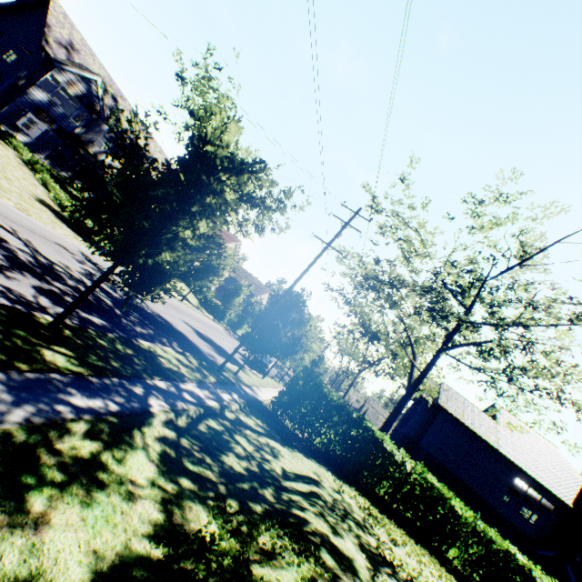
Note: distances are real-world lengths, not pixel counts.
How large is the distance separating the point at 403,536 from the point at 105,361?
1266cm

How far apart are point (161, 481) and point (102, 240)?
4587mm

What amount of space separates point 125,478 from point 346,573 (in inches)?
192

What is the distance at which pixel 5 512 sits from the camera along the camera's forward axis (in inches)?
120

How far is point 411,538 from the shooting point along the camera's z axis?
11.6 meters

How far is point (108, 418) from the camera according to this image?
5367 mm

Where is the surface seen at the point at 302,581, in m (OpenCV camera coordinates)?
(0.18, 4.57, 4.58)

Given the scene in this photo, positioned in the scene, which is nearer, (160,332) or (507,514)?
(160,332)

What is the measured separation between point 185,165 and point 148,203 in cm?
146

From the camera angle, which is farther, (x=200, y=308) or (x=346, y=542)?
(x=200, y=308)

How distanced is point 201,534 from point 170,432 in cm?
270

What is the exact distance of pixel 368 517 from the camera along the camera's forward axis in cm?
1041

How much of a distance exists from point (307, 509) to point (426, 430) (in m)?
19.4

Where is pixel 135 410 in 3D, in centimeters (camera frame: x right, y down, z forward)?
(-335, 257, 626)

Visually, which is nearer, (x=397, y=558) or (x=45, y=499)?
(x=45, y=499)

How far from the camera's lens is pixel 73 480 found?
3926 millimetres

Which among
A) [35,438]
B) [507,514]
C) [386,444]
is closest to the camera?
[35,438]

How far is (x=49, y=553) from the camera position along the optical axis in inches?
119

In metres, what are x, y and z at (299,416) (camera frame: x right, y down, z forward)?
(0.46, 6.68, 15.45)

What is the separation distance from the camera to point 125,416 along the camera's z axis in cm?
581

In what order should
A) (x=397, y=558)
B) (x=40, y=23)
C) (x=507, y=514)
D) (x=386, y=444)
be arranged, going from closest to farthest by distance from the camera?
(x=397, y=558) → (x=386, y=444) → (x=507, y=514) → (x=40, y=23)

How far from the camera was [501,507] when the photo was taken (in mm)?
20781

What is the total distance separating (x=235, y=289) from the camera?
36.2 meters
